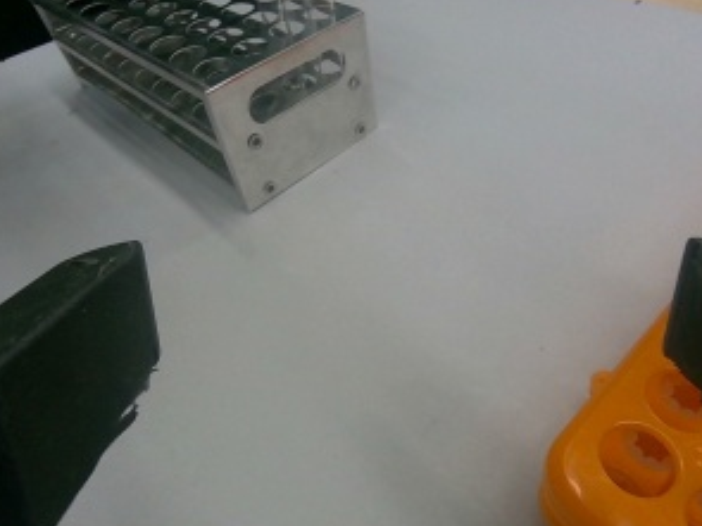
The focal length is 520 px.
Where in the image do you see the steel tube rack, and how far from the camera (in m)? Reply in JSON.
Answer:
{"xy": [229, 84], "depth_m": 0.242}

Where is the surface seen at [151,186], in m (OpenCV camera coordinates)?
(-0.122, -0.047, 0.321)

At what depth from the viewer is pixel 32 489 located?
0.060 meters

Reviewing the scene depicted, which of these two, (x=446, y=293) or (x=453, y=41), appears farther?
(x=453, y=41)

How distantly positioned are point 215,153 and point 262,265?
75mm

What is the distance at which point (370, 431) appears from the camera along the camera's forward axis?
7.65 inches

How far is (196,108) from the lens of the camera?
275 millimetres

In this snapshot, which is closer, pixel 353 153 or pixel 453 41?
pixel 353 153

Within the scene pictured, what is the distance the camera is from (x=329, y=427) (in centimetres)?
19.8

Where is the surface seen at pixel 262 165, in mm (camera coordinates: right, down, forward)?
(-47, -52, 278)

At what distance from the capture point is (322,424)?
0.654 feet

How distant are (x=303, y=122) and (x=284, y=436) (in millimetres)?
165

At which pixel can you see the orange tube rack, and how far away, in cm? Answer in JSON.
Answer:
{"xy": [634, 465], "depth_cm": 12.9}

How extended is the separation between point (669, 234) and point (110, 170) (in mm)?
324

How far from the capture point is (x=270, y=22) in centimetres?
27.6

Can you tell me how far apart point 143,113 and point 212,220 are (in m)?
0.101

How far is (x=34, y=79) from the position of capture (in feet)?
1.472

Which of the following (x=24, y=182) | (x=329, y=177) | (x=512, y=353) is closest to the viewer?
(x=512, y=353)

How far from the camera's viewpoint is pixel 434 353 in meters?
0.212
